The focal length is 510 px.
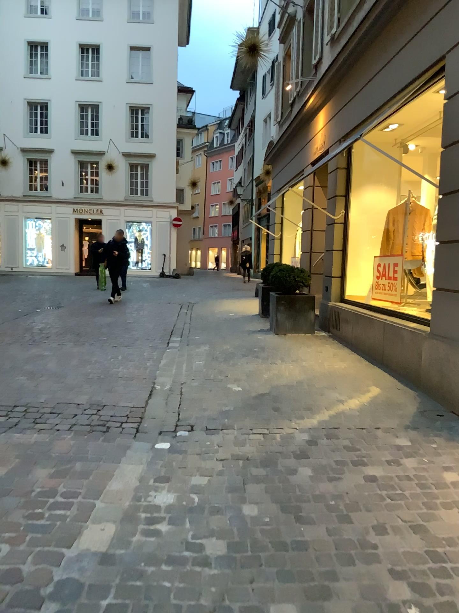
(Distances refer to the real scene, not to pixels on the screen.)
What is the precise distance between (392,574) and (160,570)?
0.90 meters

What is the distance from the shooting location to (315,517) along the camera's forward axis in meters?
2.39

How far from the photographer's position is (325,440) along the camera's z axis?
3361 millimetres

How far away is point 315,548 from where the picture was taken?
7.03 feet

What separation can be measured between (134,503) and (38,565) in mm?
586

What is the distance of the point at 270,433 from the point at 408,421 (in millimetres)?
1061

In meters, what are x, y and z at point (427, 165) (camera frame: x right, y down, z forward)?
(1.73, -1.16, 4.41)

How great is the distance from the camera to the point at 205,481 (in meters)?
2.76

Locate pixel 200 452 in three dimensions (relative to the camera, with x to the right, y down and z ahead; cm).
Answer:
(-17, 94, 315)

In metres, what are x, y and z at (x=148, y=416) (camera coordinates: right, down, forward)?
(-0.59, 0.86, 3.75)

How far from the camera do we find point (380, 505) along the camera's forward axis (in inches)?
98.2

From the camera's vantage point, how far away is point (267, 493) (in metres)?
2.63

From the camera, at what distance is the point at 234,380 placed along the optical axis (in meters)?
4.78

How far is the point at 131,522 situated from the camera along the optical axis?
2.32 metres

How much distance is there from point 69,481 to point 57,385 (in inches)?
73.4

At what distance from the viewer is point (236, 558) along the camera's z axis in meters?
2.07
